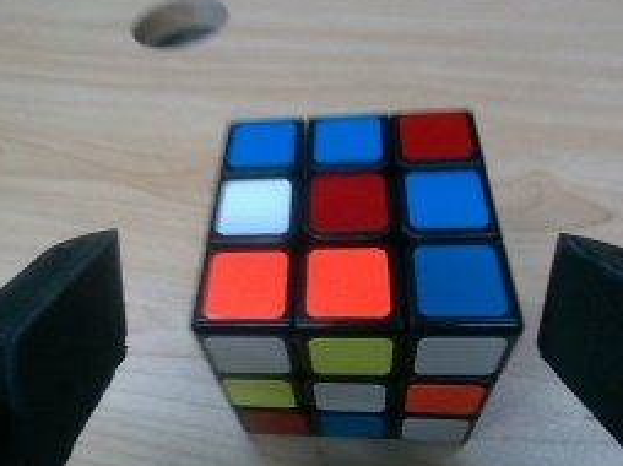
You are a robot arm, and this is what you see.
### Do you know how wide the scrambled colour cube at (354, 275) is?
Options: 11.2 inches | 3.5 inches | 2.0 inches | 6.3 inches
2.0 inches

### What is the longest dimension of the scrambled colour cube at (354, 275)?
Options: 2.9 inches | 4.8 inches
2.9 inches

